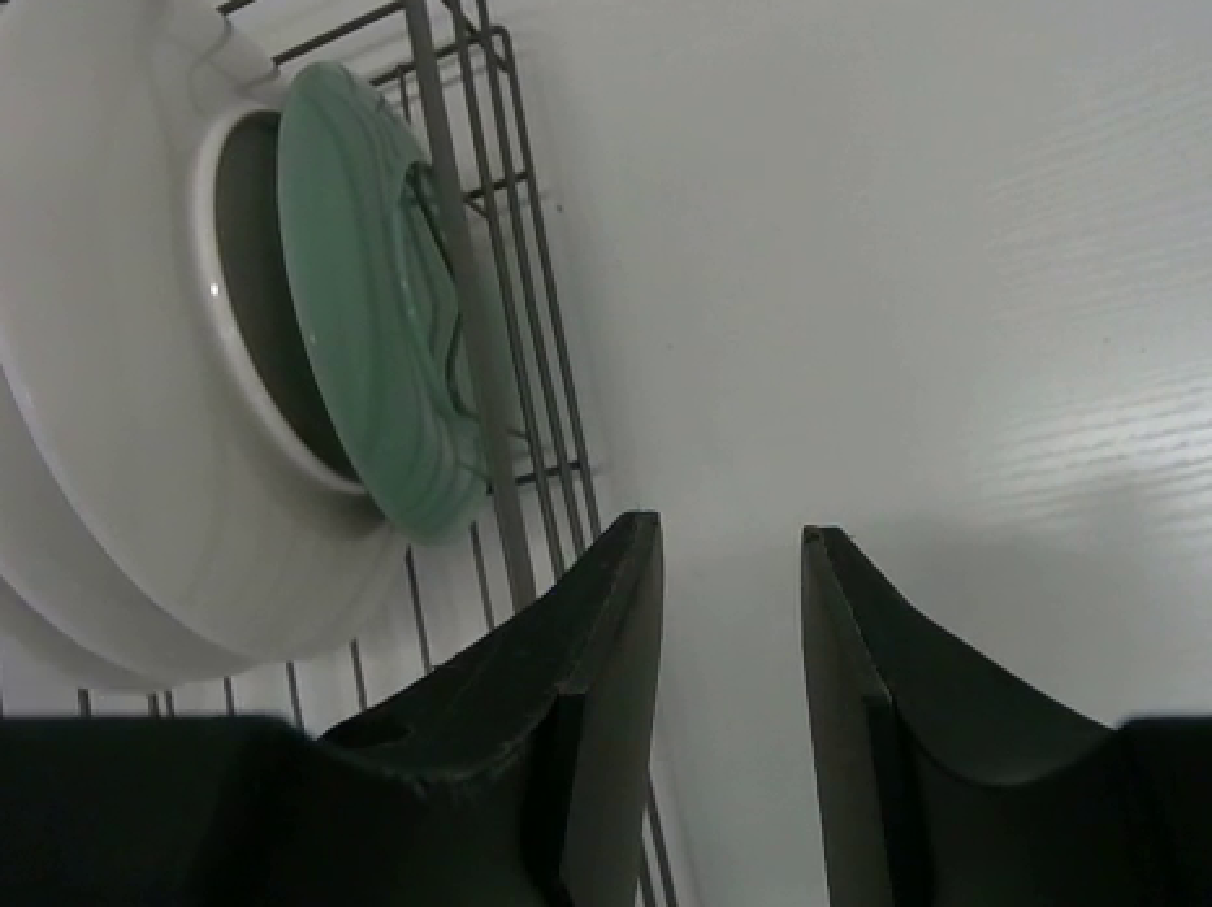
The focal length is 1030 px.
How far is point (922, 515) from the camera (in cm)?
33.1
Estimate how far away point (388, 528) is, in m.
0.309
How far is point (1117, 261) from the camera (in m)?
0.320
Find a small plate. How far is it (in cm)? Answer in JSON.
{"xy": [373, 336], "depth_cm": 27.1}
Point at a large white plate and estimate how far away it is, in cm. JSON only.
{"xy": [100, 284], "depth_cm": 22.5}
